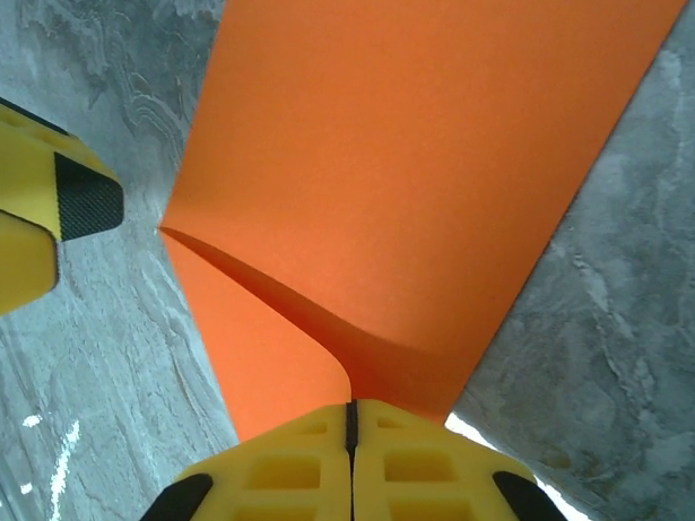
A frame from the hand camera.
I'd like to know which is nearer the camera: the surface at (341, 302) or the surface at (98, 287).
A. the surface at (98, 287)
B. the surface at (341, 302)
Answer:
B. the surface at (341, 302)
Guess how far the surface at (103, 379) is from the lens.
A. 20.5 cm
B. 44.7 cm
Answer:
A. 20.5 cm
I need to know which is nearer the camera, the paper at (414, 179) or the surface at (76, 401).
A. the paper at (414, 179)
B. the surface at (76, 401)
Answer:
A. the paper at (414, 179)
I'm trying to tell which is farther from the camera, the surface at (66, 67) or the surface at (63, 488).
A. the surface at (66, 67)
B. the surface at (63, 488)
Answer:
B. the surface at (63, 488)
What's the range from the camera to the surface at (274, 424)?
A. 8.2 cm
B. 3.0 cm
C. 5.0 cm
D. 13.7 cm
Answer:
D. 13.7 cm
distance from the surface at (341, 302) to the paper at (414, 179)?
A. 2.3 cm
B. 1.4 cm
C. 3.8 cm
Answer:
C. 3.8 cm
